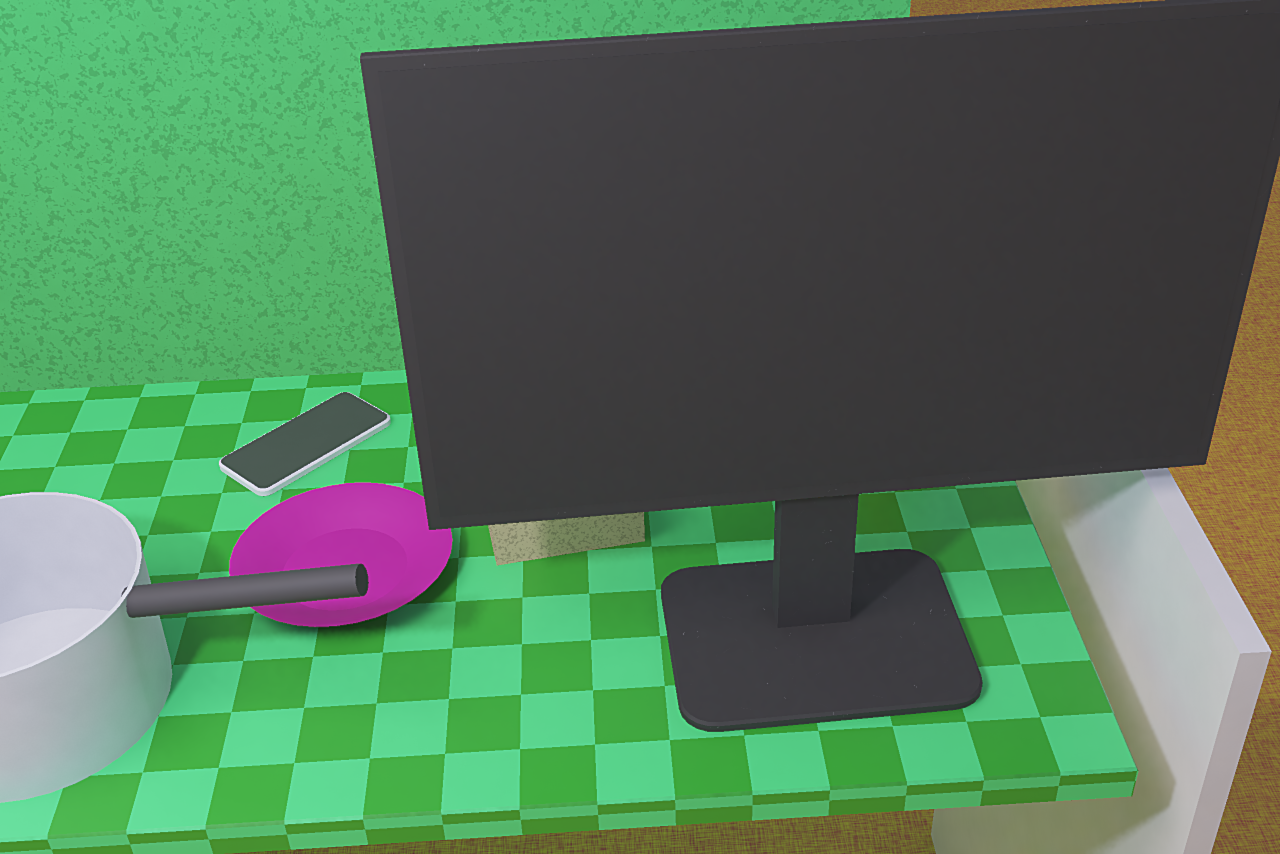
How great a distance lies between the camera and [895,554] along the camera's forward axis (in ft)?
3.87

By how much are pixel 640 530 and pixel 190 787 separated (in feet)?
1.30

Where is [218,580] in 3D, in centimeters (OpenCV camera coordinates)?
(-28.4, 10.3, 100.1)

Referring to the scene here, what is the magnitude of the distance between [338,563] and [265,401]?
26.4cm

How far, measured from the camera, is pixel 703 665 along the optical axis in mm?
1085

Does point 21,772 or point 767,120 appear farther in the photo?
point 21,772

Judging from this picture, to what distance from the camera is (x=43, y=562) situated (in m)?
1.14

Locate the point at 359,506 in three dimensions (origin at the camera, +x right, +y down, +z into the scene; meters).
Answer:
(-0.235, 0.067, 1.245)

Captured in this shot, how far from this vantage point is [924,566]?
1.17 metres

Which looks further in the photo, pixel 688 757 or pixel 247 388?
pixel 247 388

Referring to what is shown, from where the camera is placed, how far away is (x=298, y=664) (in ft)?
3.65

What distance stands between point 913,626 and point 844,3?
0.79m

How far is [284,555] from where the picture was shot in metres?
1.21

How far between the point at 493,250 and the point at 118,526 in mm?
395

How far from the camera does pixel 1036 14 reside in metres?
0.84

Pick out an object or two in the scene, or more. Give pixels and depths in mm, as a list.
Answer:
- plate [346,537]: 1226 mm

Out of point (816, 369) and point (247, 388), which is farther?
point (247, 388)

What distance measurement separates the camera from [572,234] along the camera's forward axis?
2.937 feet
